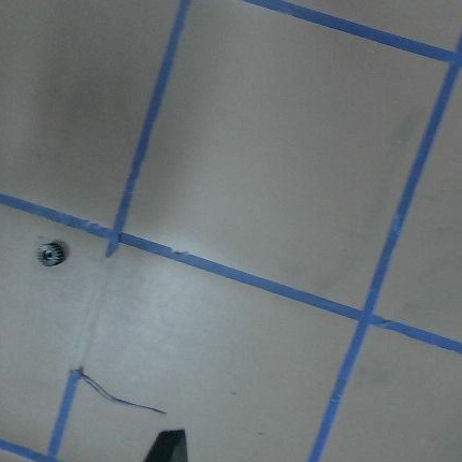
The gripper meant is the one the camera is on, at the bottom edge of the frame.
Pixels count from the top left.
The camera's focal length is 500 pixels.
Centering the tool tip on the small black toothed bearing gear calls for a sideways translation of 0.246 m to the left.
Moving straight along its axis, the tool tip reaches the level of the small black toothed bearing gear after 0.314 m.
